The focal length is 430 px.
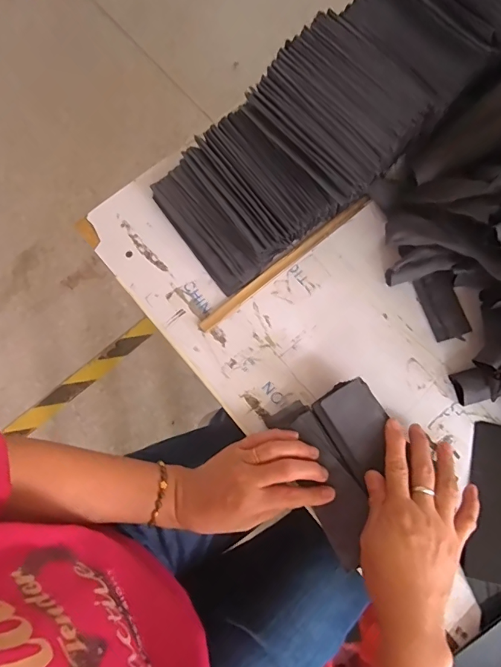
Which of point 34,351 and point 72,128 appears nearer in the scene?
point 34,351

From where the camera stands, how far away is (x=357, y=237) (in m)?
0.501

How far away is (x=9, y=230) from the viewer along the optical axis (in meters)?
1.322

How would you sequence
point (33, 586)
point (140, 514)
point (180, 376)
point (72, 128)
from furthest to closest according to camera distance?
point (72, 128), point (180, 376), point (140, 514), point (33, 586)

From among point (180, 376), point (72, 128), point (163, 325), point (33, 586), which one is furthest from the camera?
point (72, 128)

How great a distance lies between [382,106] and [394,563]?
0.421 m

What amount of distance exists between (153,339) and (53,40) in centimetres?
134.7

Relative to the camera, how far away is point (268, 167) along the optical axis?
1.547ft

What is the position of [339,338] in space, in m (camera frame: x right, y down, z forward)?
(0.098, 0.006, 0.476)

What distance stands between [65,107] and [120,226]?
1721mm

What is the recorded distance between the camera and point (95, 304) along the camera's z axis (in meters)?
1.305

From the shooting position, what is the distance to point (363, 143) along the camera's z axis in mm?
432

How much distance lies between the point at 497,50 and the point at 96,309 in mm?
1137

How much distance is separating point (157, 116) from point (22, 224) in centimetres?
86.2

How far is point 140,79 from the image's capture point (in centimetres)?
178.5

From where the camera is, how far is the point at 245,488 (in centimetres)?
40.3

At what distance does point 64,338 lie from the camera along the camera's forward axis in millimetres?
1274

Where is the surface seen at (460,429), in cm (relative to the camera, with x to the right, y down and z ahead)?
(22.1, 10.1, 45.7)

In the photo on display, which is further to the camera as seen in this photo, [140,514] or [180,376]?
[180,376]

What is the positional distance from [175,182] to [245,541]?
0.455 m

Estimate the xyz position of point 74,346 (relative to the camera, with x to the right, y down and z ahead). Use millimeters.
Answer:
(-514, 38, 1267)

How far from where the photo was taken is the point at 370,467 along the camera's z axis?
418 mm

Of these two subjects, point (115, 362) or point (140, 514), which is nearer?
point (140, 514)
